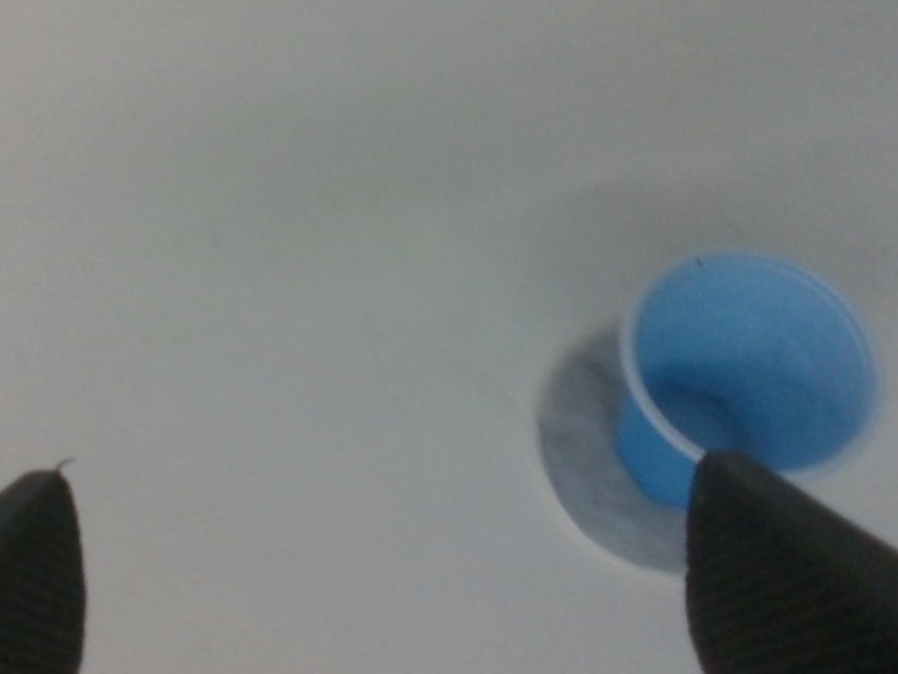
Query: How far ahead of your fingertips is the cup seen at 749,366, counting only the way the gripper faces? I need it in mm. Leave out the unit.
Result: 190
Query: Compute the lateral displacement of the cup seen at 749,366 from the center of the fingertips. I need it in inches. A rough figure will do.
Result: 5 right
